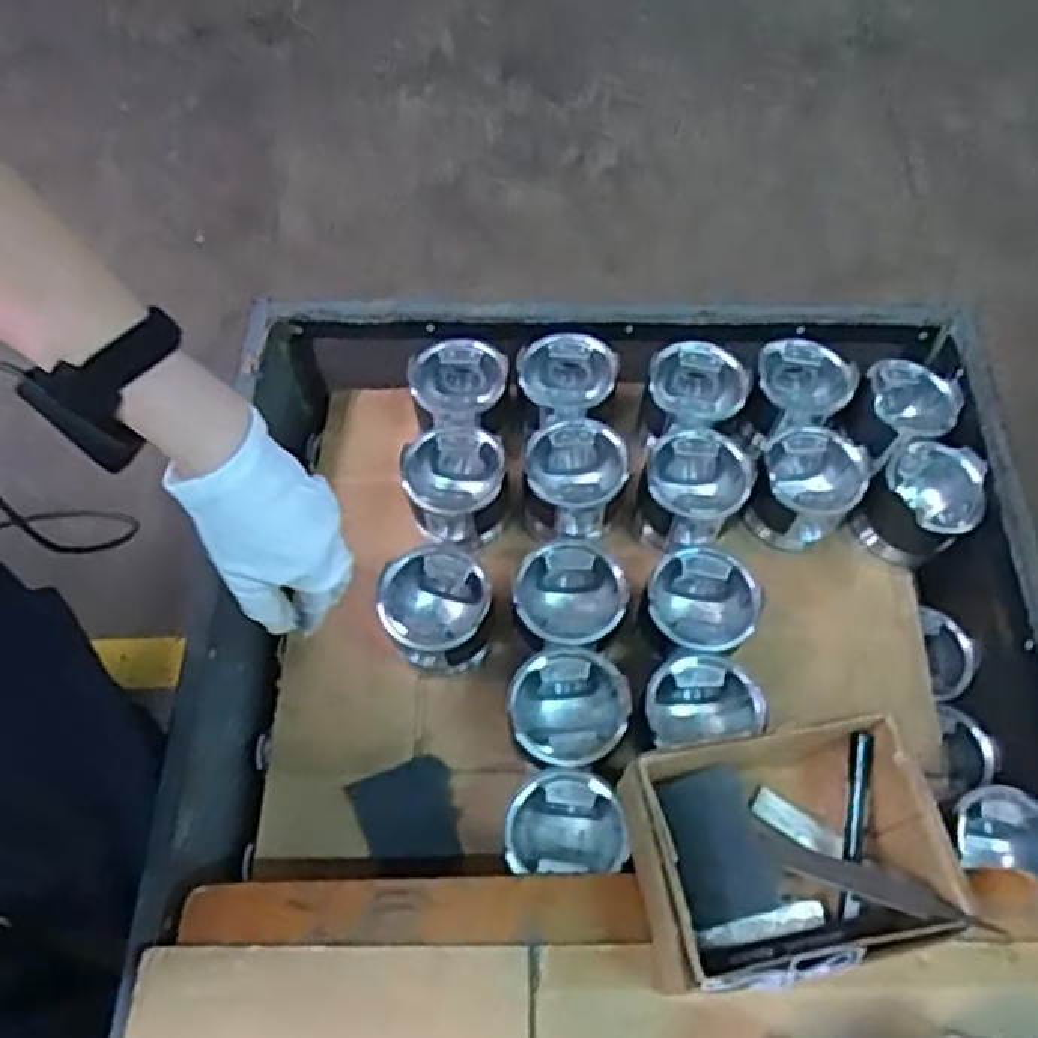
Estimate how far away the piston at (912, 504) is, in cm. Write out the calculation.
Edge pixels: (853, 517), (984, 517)
True span ≈ 12.7 cm
Apparent span = 984 − 853 = 131 px
Focal length ≈ 910 px
Distance from the camera = focal length × true span ÷ apparent span = 910 × 12.7 ÷ 131 = 88.2 cm
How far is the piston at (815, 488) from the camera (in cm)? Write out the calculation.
Edge pixels: (835, 431), (773, 548)
True span ≈ 12.9 cm
Apparent span = √((835 − 773)² + (548 − 431)²) = 132 px
Distance from the camera = focal length × true span ÷ apparent span = 910 × 12.9 ÷ 132 = 88.9 cm
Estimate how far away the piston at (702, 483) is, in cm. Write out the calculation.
Edge pixels: (638, 488), (752, 488)
True span ≈ 11.1 cm
Apparent span = 752 − 638 = 114 px
Distance from the camera = focal length × true span ÷ apparent span = 910 × 11.1 ÷ 114 = 88.6 cm
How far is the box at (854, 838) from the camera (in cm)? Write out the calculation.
Edge pixels: (638, 883), (941, 819)
True span ≈ 22.1 cm
Apparent span = √((941 − 638)² + (883 − 819)²) = 310 px
Distance from the camera = focal length × true span ÷ apparent span = 910 × 22.1 ÷ 310 = 64.9 cm
